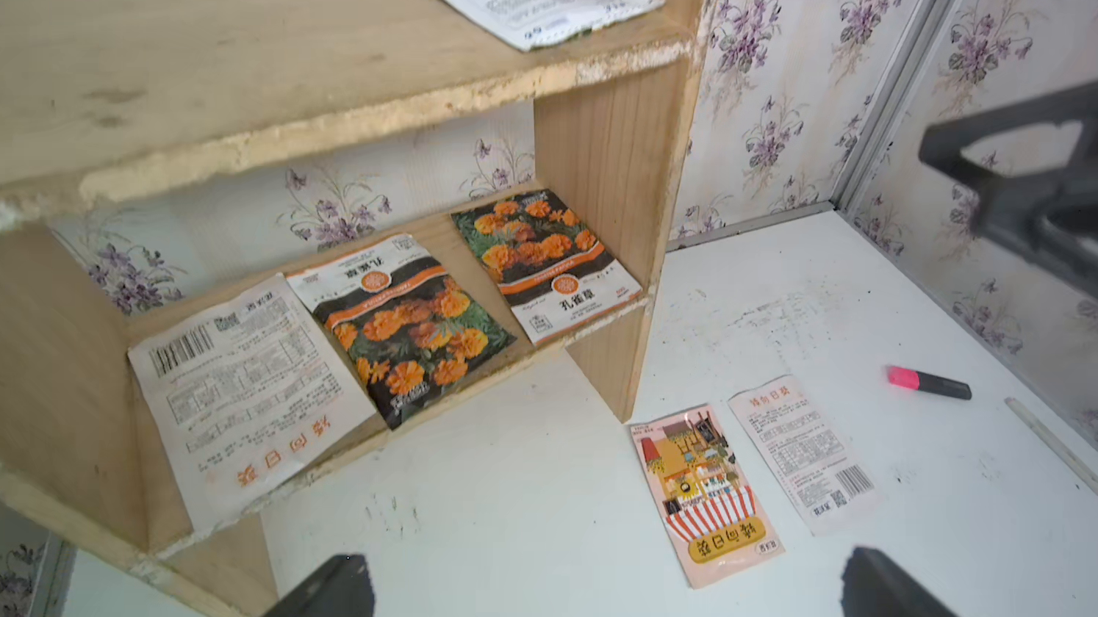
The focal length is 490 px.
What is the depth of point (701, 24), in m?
0.292
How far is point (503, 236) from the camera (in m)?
0.476
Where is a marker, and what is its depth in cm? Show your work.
Position in the image: (908, 379)
Edges: (888, 374), (971, 392)
Size in pixels = sqrt((971 - 888)^2 + (392 - 374)^2) = 85 px
Real size: about 10.8 cm
Distance from the camera = focal length * real size / size in pixels = 490 * 10.8 / 85 = 62.3 cm
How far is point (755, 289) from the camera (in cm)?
77.6
